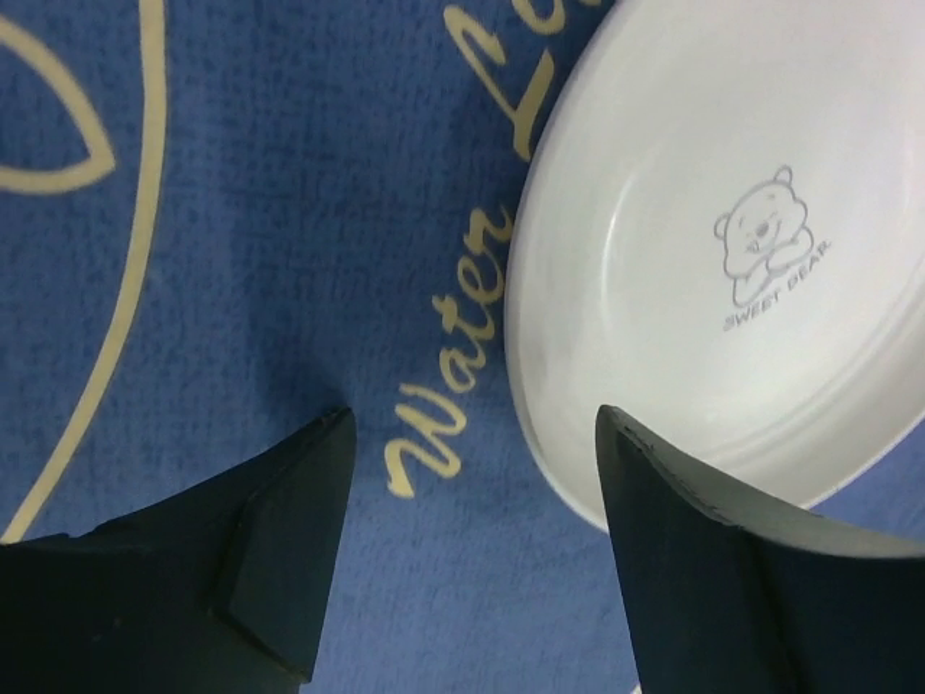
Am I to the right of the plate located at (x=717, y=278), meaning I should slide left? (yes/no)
no

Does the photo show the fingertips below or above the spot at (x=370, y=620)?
above

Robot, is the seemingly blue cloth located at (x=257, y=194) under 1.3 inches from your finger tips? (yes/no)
no

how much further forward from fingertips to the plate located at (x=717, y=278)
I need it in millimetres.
approx. 47 millimetres

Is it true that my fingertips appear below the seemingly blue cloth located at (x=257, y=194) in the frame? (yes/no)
yes

